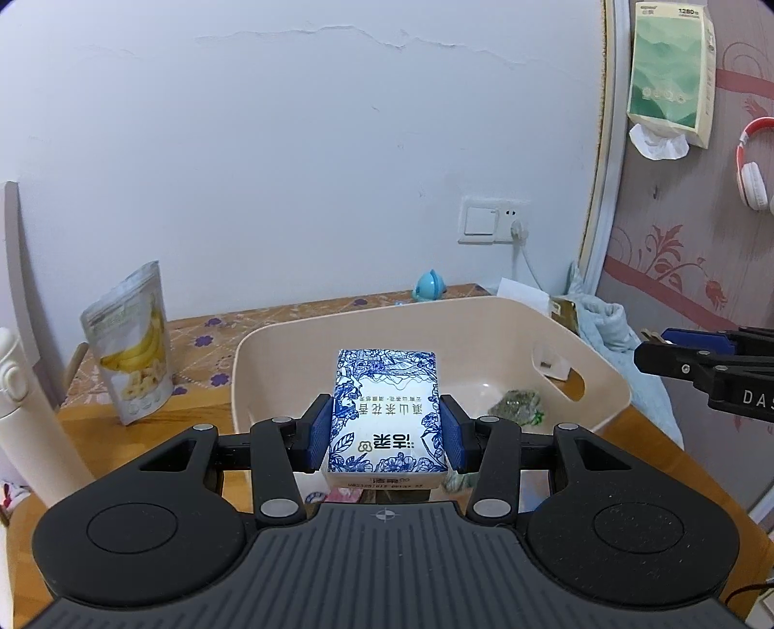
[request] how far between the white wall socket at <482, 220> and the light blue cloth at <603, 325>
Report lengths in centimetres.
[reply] about 32 cm
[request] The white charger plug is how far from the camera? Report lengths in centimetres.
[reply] about 70 cm
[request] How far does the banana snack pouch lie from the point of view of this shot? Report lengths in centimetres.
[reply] about 30 cm
